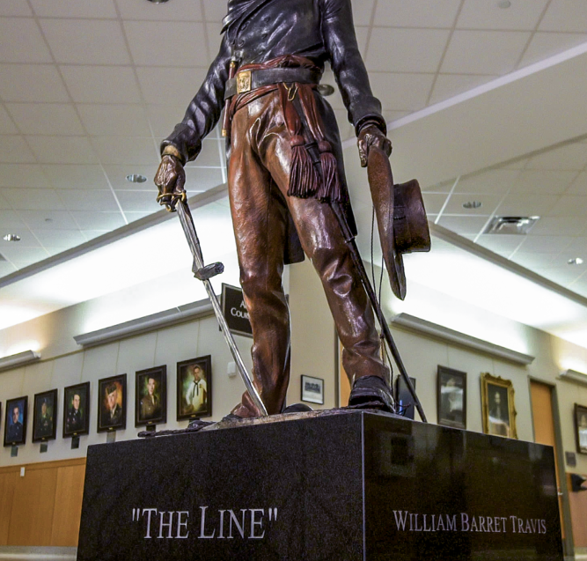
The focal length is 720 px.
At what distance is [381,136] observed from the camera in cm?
215

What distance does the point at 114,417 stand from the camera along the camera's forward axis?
1093 centimetres

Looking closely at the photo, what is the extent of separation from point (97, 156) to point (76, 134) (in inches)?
19.4

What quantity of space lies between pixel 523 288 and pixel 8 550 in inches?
377

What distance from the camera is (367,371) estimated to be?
2047mm

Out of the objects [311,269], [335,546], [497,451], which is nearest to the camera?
[335,546]

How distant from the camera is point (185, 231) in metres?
2.49

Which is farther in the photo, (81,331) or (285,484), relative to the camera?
(81,331)

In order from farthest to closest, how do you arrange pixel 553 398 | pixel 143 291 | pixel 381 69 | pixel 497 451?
pixel 553 398 > pixel 143 291 > pixel 381 69 > pixel 497 451

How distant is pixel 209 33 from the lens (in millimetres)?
6106

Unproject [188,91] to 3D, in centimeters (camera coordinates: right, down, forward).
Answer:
(-100, -181, 694)

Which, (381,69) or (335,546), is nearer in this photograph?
(335,546)

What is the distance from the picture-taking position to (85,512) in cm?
229

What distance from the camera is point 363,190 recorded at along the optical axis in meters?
8.58

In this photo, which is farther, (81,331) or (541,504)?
(81,331)

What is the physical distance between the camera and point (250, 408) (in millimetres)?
2286

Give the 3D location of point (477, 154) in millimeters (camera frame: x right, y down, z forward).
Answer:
(1986, -1359, 7725)

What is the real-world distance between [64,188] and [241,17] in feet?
22.6

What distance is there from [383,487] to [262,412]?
657 mm

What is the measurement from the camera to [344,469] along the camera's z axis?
164 cm

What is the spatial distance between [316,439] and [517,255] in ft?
32.4

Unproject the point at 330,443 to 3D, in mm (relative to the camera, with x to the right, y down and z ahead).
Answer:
(86, 378, 1684)

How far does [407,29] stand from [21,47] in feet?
10.9
